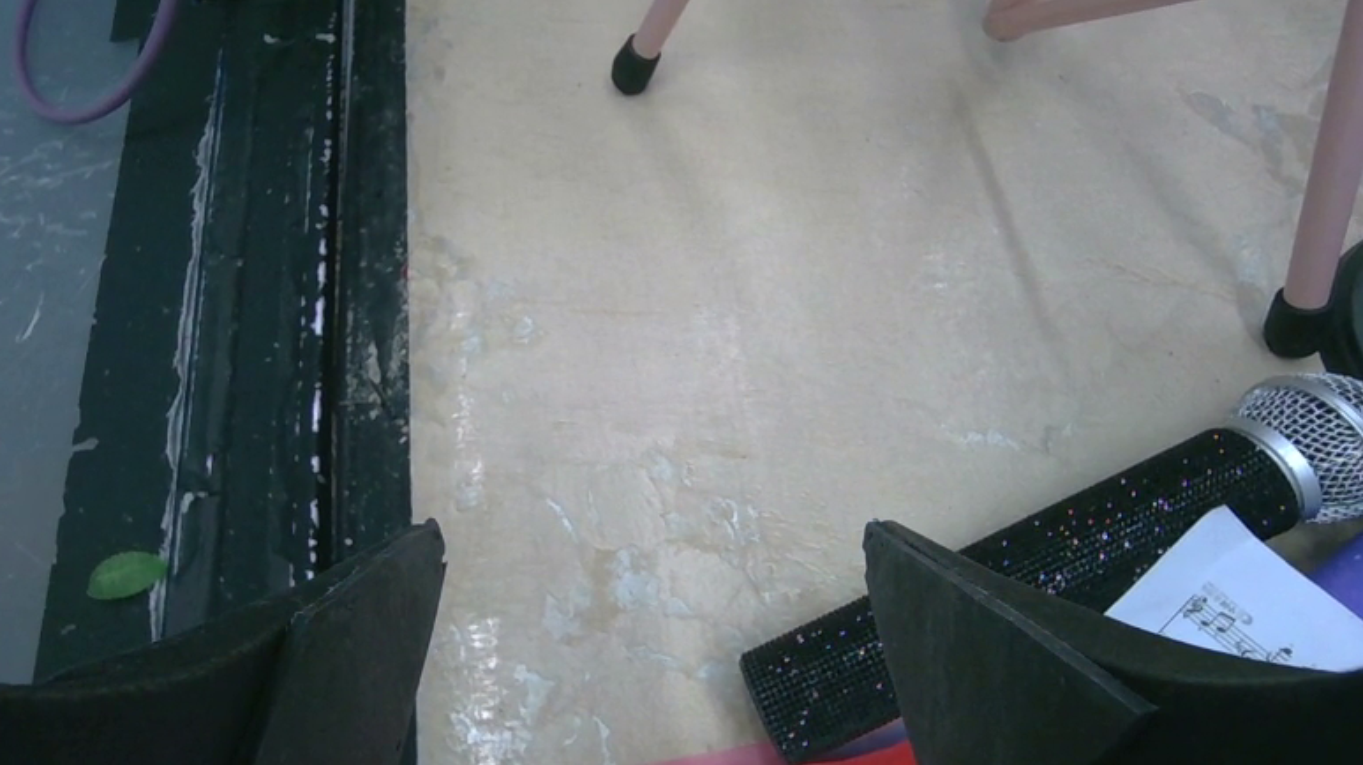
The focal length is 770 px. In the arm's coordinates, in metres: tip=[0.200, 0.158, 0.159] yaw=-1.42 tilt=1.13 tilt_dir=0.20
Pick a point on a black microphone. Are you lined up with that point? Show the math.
Black microphone: at (1291, 464)
Going straight down, the gripper lands at: (698, 608)
Error right in the picture ≈ 0.194 m
Error up in the picture ≈ 0.035 m
Picture right, in the arm's axes = (cos(yaw), sin(yaw)) = (cos(-1.42), sin(-1.42)) = (0.150, -0.989)
Picture up, in the arm's axes = (-sin(yaw), cos(yaw)) = (0.989, 0.150)
Move = error right × picture right + error up × picture up = 0.194 × (0.150, -0.989) + 0.035 × (0.989, 0.150) = (0.064, -0.187) m
Target = tip + move = (0.200, 0.158) + (0.064, -0.187) = (0.264, -0.029) m
Length of the move = √(0.064² + (-0.187)²) = 0.198 m
Lined up (within 0.02 m)? 0.198 ≥ 0.02, so no
